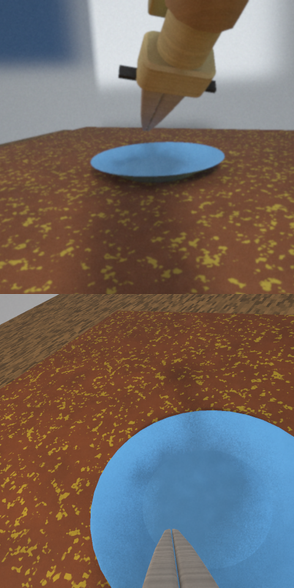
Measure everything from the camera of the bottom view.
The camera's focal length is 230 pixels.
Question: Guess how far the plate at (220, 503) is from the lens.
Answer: around 21.6 cm

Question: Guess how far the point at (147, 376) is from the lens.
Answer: around 40.2 cm

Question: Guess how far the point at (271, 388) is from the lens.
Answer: around 31.0 cm

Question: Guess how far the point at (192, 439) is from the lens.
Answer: around 27.1 cm

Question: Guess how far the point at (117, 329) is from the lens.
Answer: around 58.0 cm

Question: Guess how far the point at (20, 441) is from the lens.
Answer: around 36.2 cm

